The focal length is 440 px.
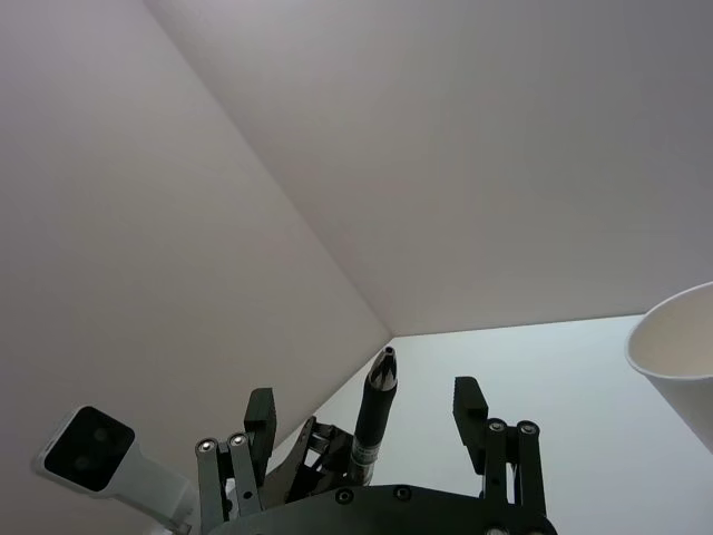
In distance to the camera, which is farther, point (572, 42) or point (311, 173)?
point (311, 173)

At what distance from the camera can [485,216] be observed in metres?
0.562

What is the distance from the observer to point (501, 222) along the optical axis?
0.548m

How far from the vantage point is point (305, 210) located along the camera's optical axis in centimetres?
88.7

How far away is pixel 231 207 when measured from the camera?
81.0 cm

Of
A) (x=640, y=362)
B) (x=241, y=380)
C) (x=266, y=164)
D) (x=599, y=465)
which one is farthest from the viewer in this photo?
(x=266, y=164)

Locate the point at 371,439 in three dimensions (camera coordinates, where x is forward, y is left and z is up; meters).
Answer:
(0.172, -0.007, -0.068)

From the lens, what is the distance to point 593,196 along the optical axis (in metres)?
0.437

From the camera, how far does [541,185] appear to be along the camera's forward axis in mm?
471

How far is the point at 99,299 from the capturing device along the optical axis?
69.5cm

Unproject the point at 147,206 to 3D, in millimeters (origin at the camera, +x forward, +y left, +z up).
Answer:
(744, 353, 105)

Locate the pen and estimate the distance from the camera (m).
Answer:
(374, 416), 0.163 m

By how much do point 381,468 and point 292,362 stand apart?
0.996 feet

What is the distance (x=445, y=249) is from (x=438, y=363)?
7.14 inches

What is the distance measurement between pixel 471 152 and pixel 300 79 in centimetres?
28.5

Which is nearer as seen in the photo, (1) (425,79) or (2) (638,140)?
(2) (638,140)

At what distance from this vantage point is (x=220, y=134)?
2.679 ft

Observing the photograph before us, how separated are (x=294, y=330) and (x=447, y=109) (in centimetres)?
50.4
